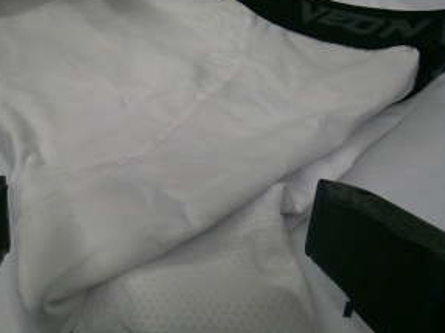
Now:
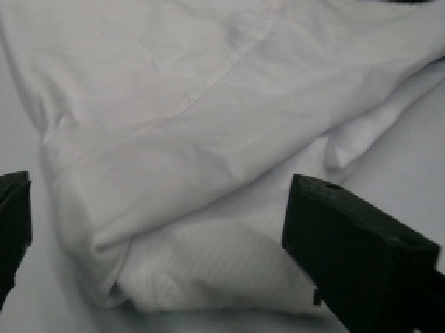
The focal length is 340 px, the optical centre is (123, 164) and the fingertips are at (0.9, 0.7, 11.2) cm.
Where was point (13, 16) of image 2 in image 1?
out of view
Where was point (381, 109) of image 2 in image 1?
[340, 153]
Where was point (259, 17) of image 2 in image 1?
[226, 57]
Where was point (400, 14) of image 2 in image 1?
[357, 60]
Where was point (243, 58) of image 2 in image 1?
[209, 98]
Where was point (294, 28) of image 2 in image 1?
[260, 69]
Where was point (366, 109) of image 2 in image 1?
[322, 155]
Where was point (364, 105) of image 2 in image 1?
[320, 151]
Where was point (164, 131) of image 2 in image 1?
[127, 172]
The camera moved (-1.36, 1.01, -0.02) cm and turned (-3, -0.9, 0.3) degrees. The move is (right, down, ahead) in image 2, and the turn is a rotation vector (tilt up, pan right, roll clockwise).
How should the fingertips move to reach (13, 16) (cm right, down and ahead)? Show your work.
Same point in image 1: out of view, so can't triangulate
Depth by eye ~ 22.3 cm
Right of the camera = (x - centre x) * depth / focal length = (13 - 123) * 22.3 / 340 = -7.2 cm
Down from the camera = (y - centre y) * depth / focal length = (16 - 164) * 22.3 / 340 = -9.7 cm
From the fingertips = (right, down, depth) - fingertips = (-7.2, -9.7, 22.3) - (0.9, 0.7, 11.2) = (-8.1, -10.4, 11.1) cm
Is that point where the fingertips would close? no
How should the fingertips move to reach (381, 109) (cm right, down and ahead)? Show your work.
Same point in image 1: (340, 153)
Lens distortion: small
Without the rotation = (340, 153) rotated by (3, 0.9, -0.3) degrees = (348, 134)
Parallax in x = 348 - 381 = -33 px
Pixels from centre = 348 - 123 = 225 px
Depth = (focal length * move right - pixels from centre * move ahead) / parallax = (340 * (-1.36) - 225 * (-0.02)) / (-33) = (-462.4 - (-4.5)) / (-33) = -457.9 / (-33) = 13.9 cm
Right of the camera ~ 10.7 cm
Down from the camera ~ -2.3 cm
From the fingertips = (right, down, depth) - fingertips = (10.7, -2.3, 13.9) - (0.9, 0.7, 11.2) = (9.8, -3.0, 2.7) cm
Is that point where the fingertips would close? no
